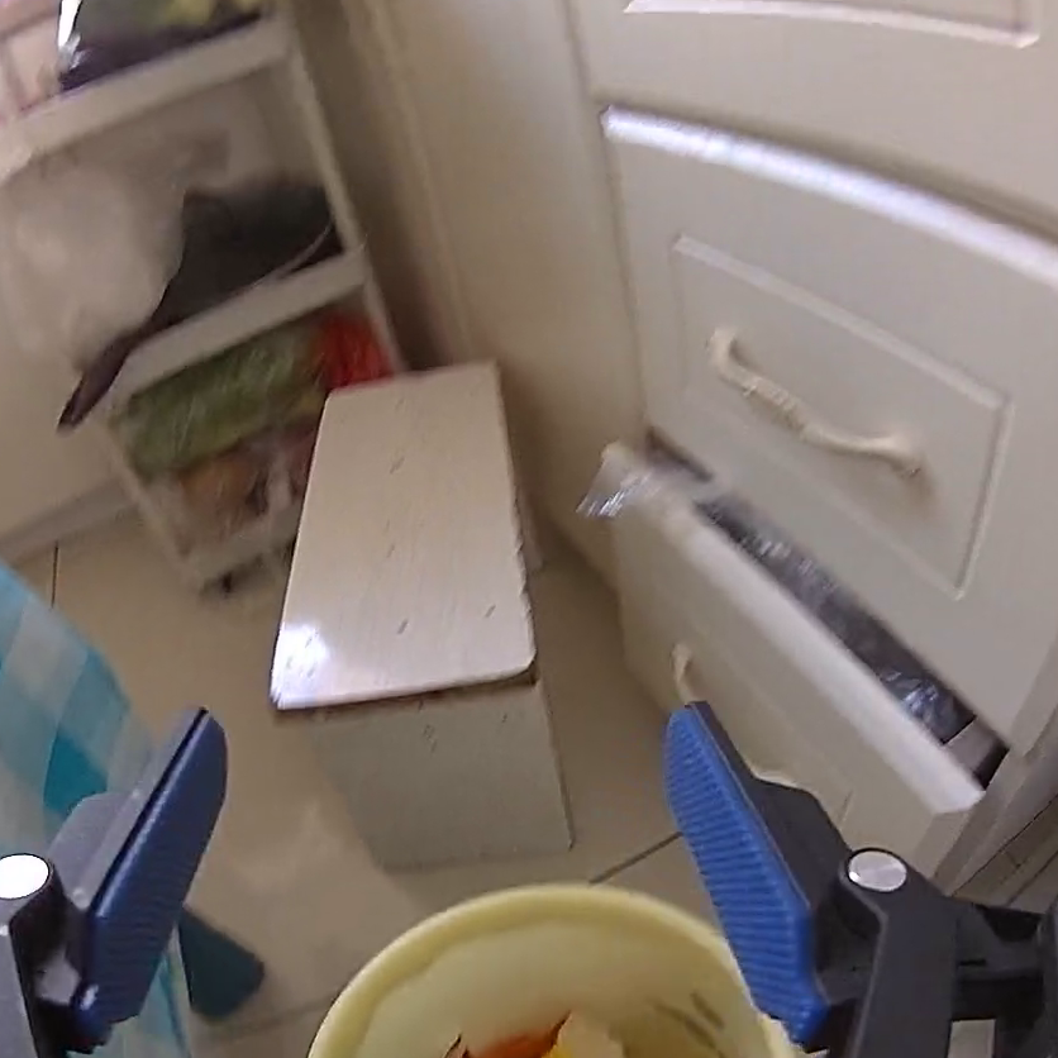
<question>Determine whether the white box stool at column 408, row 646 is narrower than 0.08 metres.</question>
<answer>No.</answer>
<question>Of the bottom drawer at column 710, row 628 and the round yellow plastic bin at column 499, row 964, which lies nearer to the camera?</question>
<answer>The round yellow plastic bin.</answer>
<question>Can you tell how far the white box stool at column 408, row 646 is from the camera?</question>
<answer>0.484 metres.</answer>
